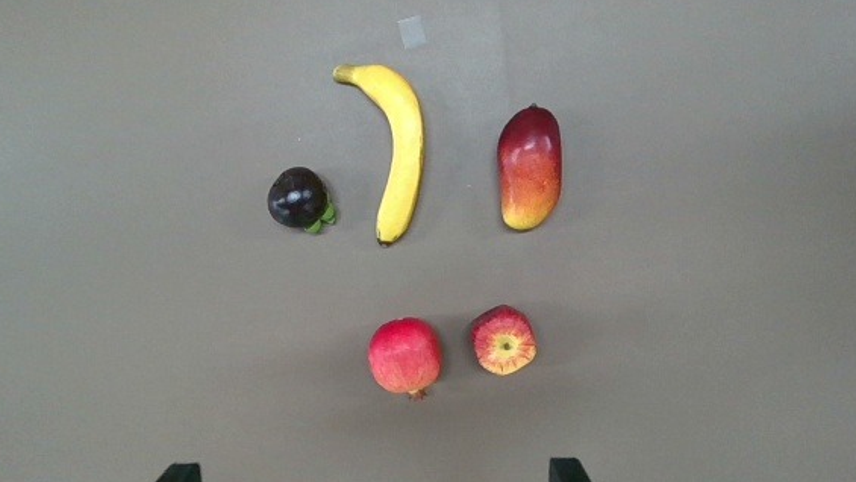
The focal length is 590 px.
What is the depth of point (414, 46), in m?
0.612
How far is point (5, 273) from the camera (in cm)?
66.3
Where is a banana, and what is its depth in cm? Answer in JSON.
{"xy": [384, 85], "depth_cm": 59.3}
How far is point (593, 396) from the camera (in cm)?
65.1
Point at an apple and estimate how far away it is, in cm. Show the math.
Position in the image: (505, 344)
Opposite edges: (488, 310), (517, 369)
Apparent span = √((517 − 488)² + (369 − 310)²) = 66 px
Real span ≈ 6.4 cm
Depth = focal length × real span ÷ apparent span = 590 × 6.4 ÷ 66 = 57.2 cm
